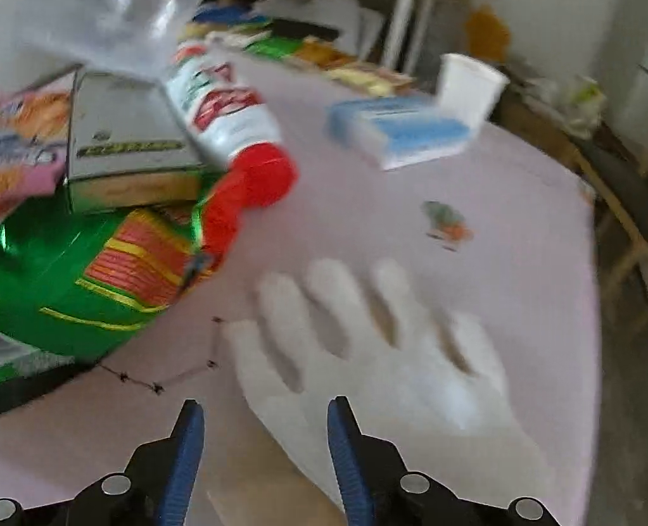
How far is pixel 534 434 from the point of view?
0.176 m

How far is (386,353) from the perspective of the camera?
0.191 m

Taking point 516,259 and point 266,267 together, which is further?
point 516,259

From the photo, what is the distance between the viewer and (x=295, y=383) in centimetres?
16.9

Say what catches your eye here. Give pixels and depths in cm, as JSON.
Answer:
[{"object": "flat white glove", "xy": [383, 355], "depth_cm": 19.0}]

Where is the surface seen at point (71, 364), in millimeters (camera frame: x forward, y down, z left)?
(139, 42, 109)

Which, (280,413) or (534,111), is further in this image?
(534,111)

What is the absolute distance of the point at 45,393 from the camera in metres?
0.135

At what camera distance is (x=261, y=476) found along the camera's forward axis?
0.136 m

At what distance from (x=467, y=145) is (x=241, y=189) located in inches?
11.05

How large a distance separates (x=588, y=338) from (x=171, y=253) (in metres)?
0.293

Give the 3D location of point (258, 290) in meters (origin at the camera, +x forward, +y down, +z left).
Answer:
(0.201, 0.014, 0.034)

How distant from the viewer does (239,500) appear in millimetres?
127

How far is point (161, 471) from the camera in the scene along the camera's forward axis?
0.073 meters

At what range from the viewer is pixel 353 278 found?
0.222 metres

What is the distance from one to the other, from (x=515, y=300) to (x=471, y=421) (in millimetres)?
106

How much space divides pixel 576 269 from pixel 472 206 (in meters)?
0.114

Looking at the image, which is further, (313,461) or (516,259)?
(516,259)
